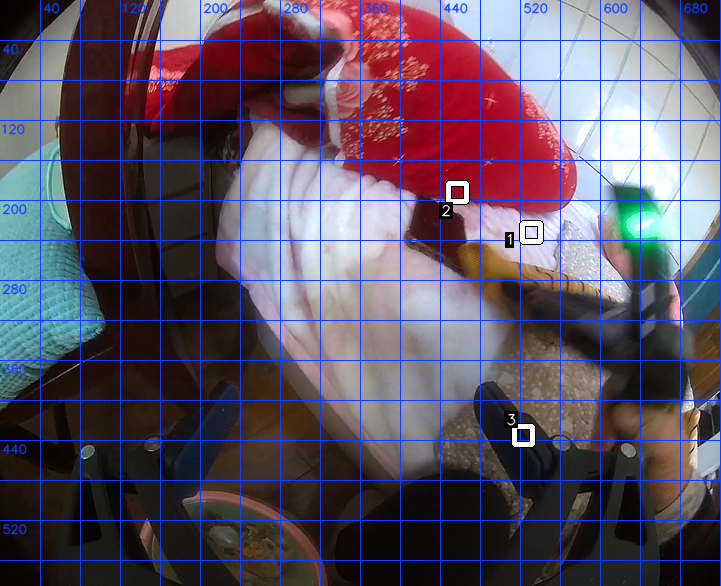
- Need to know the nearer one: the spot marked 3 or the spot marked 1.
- The spot marked 3 is closer.
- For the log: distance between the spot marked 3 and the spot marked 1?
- They're about 45.7 cm apart.
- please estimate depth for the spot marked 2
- The camera is 37.4 cm from the spot marked 2.
